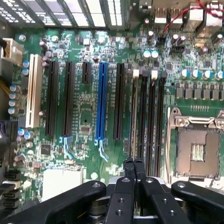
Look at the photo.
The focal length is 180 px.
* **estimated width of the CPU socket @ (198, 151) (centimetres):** 4.8
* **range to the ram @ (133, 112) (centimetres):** 21.7
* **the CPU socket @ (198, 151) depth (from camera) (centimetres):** 21.4
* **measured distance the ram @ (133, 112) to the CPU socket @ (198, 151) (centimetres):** 8.9
